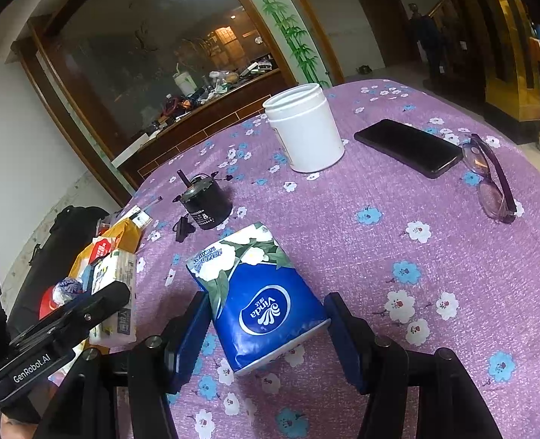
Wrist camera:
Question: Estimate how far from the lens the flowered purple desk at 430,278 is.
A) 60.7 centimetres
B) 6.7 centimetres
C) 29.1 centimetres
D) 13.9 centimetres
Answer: D

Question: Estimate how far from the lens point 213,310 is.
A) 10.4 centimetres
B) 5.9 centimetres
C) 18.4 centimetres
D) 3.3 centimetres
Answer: A

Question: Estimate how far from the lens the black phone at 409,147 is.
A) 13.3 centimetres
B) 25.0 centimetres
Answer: B

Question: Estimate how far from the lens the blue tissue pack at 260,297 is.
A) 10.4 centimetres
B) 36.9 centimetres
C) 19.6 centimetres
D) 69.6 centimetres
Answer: A

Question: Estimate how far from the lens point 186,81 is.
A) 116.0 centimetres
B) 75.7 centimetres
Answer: A

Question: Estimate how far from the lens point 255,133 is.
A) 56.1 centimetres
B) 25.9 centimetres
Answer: A

